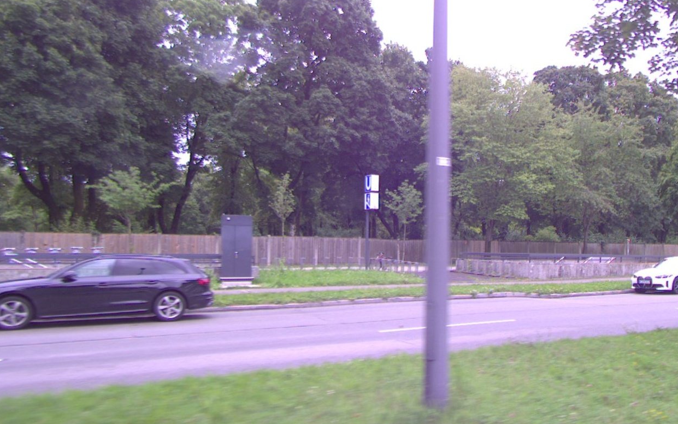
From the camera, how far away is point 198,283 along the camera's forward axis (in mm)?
12729

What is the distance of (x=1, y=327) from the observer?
11.3 metres

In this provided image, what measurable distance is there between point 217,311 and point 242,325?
9.49ft

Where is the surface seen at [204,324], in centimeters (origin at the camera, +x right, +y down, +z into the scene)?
(-256, 211, 1078)

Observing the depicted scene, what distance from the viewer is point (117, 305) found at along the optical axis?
12.0m

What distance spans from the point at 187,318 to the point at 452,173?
84.0 ft

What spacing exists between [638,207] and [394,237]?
31.4m

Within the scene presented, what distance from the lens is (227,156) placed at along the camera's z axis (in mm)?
54337

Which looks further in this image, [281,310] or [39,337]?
[281,310]

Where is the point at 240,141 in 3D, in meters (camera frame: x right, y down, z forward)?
(-6.91, -4.82, 40.55)

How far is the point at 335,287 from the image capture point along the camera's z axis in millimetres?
16975

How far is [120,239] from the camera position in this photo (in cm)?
3092

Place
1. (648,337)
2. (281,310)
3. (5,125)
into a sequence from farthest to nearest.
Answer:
(5,125)
(281,310)
(648,337)

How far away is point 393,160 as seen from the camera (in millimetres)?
44106

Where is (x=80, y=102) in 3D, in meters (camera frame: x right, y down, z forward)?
(-13.46, -5.48, 30.92)

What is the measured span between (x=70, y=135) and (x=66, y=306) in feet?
71.5

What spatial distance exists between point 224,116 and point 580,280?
2380cm

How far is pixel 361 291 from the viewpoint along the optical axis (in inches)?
658

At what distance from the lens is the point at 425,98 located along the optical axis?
412 cm

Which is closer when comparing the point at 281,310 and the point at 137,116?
the point at 281,310

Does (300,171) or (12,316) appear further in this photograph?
(300,171)

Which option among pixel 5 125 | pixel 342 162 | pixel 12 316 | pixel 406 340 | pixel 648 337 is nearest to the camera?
pixel 648 337

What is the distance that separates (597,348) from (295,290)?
36.8ft
